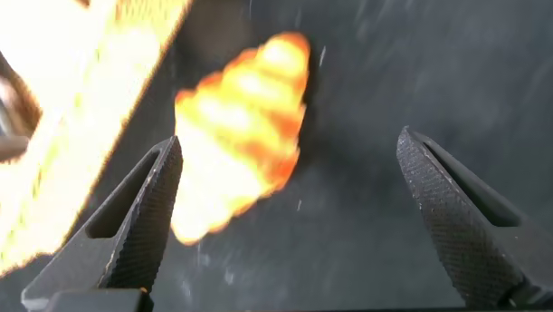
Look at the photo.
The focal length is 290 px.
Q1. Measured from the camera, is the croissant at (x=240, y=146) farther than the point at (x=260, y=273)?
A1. No

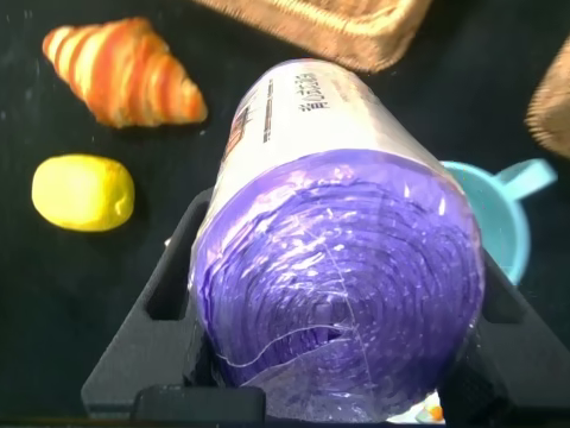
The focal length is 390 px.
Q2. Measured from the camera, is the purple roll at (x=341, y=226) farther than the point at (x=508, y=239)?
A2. No

